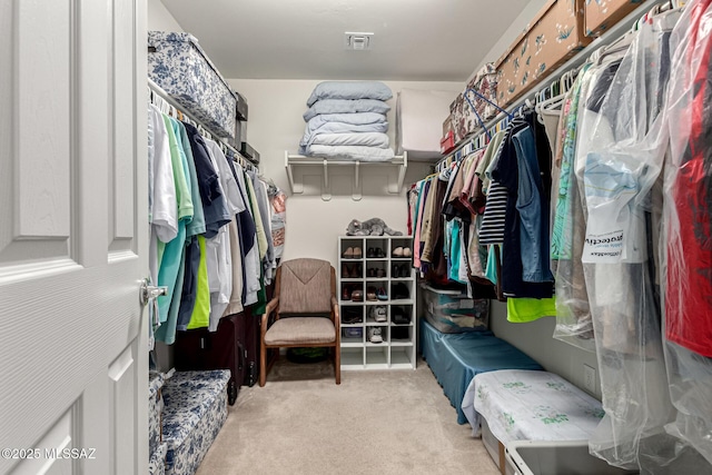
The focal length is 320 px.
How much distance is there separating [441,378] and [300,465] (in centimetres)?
117

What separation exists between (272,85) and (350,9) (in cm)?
118

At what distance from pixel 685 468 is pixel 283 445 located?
1.57 metres

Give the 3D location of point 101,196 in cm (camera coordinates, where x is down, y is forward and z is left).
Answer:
(-7, 56, 44)

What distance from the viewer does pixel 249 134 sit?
298cm

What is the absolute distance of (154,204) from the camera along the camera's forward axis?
1.03 metres

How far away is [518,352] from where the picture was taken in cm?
212

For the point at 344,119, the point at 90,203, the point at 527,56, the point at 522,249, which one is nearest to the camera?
the point at 90,203

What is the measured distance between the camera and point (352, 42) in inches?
94.0

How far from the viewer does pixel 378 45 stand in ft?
8.00

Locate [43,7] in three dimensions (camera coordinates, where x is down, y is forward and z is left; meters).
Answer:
(-0.30, 0.41, 0.40)

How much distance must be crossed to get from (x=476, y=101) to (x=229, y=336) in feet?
7.14

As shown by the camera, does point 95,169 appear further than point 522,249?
No

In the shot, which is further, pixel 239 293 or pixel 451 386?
pixel 451 386

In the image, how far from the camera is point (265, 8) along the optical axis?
2051 mm

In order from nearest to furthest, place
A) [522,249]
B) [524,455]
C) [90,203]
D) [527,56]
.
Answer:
[90,203]
[524,455]
[522,249]
[527,56]

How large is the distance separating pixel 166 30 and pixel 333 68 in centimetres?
124

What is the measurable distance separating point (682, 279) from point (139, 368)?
1140 mm

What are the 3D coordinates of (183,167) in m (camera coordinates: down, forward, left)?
(-0.26, 1.18, 0.63)

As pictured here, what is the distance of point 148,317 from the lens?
795 mm

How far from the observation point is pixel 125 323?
64 centimetres

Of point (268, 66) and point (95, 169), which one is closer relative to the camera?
point (95, 169)

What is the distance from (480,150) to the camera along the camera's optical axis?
1.66 metres
